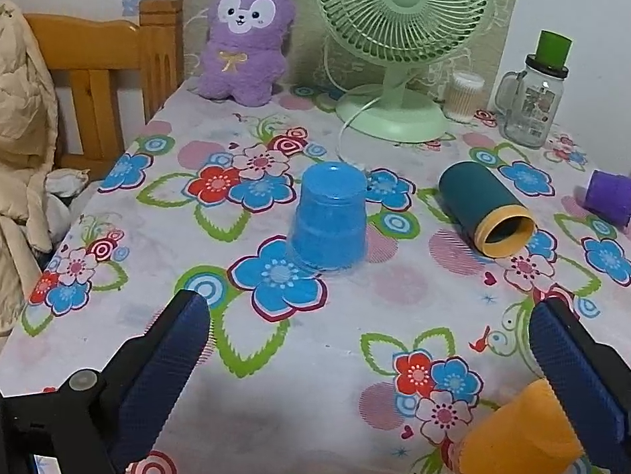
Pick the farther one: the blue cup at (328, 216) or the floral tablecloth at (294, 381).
The blue cup is further.
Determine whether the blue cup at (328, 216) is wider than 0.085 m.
no
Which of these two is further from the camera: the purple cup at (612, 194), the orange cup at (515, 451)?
The purple cup, it's more distant.
